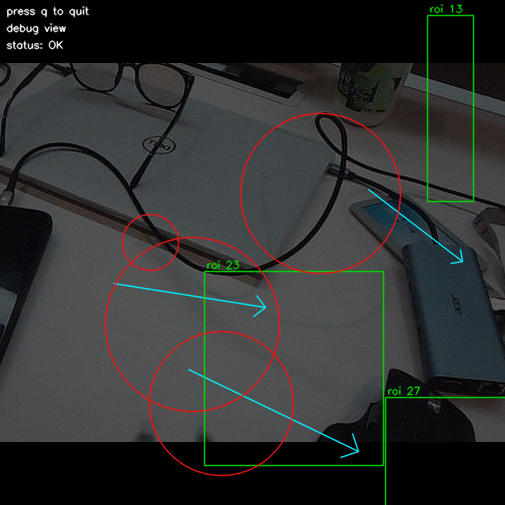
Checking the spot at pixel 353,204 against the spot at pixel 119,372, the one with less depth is the spot at pixel 119,372.
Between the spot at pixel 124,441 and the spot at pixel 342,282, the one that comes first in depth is the spot at pixel 124,441.
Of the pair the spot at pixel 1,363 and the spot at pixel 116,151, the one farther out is the spot at pixel 116,151.
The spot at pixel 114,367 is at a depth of 0.33 meters.
